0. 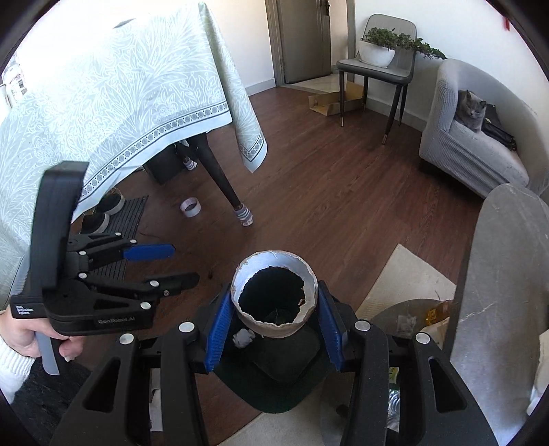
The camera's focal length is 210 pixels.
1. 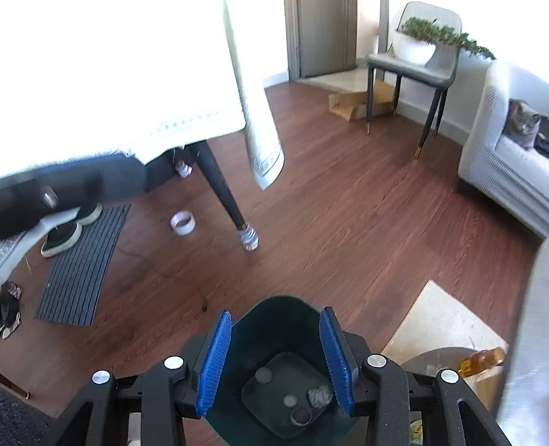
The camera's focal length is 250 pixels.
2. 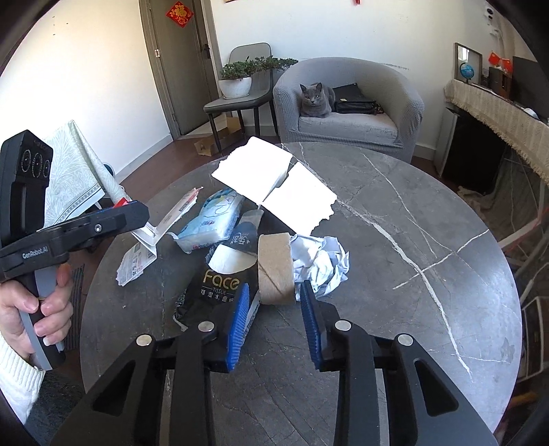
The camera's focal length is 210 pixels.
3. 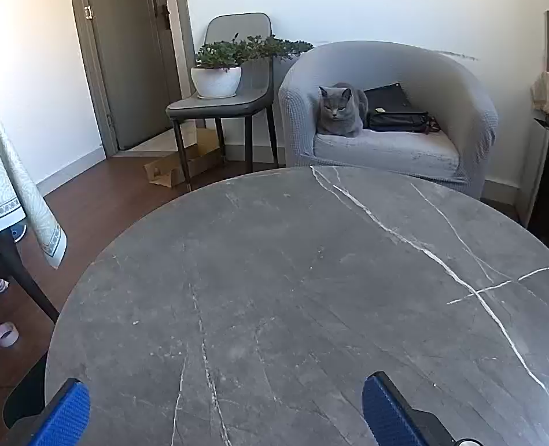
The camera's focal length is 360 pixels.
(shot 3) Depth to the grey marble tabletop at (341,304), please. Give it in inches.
10.0 in, roughly.
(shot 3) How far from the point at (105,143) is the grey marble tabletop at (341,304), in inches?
About 98.6 in.
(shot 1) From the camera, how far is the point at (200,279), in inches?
Depth: 28.6 in.
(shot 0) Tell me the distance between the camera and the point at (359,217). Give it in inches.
Depth: 29.7 in.
